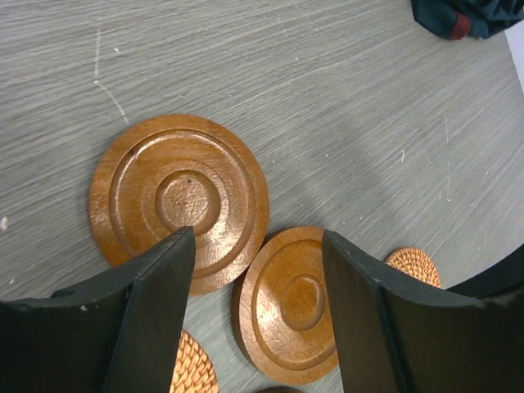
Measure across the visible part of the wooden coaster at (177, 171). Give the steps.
Actual size ≈ 10.8 cm
Edge pixels: (97, 168), (265, 231)
Size in pixels = √((265 − 97)² + (231 − 168)²) = 179 px
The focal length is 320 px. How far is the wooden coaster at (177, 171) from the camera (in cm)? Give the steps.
Distance from the camera = focal length × actual size ÷ size in pixels = 320 × 10.8 ÷ 179 = 19.3 cm
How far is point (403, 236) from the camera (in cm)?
30.7
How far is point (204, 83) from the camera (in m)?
0.213
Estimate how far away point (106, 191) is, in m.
0.168
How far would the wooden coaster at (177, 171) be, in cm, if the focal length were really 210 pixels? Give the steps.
Distance from the camera = focal length × actual size ÷ size in pixels = 210 × 10.8 ÷ 179 = 12.7 cm
